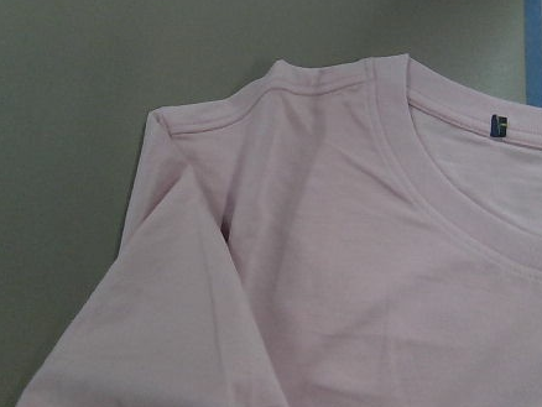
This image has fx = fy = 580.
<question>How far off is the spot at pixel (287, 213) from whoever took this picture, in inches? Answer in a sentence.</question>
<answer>In camera coordinates, the spot at pixel (287, 213) has a depth of 10.6 inches.</answer>
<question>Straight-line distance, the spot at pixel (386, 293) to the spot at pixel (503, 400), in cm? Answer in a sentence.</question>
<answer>Measured point to point, the spot at pixel (386, 293) and the spot at pixel (503, 400) are 6.4 centimetres apart.</answer>
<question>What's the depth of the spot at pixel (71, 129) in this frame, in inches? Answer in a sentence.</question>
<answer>Relative to the camera, the spot at pixel (71, 129) sits at a depth of 11.3 inches.</answer>
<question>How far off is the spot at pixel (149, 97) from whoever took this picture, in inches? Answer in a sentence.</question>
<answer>The spot at pixel (149, 97) lies at roughly 11.6 inches from the camera.</answer>
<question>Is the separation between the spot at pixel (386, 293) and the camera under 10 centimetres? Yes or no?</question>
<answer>No.</answer>
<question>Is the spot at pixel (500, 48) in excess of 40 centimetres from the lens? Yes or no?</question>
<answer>No.</answer>
